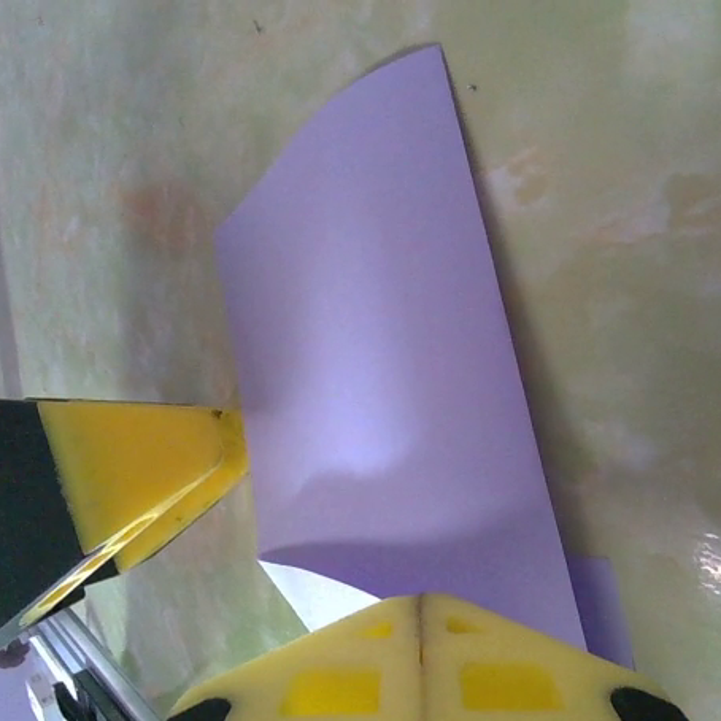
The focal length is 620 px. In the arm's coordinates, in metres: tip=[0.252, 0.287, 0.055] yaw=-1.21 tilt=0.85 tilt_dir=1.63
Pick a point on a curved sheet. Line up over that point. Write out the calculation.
Curved sheet: pixel (373, 366)
Where the gripper would land: (561, 543)
Error right in the image ≈ -0.047 m
Error up in the image ≈ 0.029 m
Image right, in the arm's axes = (cos(yaw), sin(yaw)) = (cos(-1.21), sin(-1.21)) = (0.353, -0.936)
Image up, in the arm's axes = (-sin(yaw), cos(yaw)) = (0.936, 0.353)
Move = error right × image right + error up × image up = -0.047 × (0.353, -0.936) + 0.029 × (0.936, 0.353) = (0.011, 0.054) m
New position = tip + move = (0.252, 0.287) + (0.011, 0.054) = (0.263, 0.341) m
Length of the move = √(0.011² + 0.054²) = 0.055 m
Lined up before the move (within 0.02 m)? 0.055 ≥ 0.02, so no
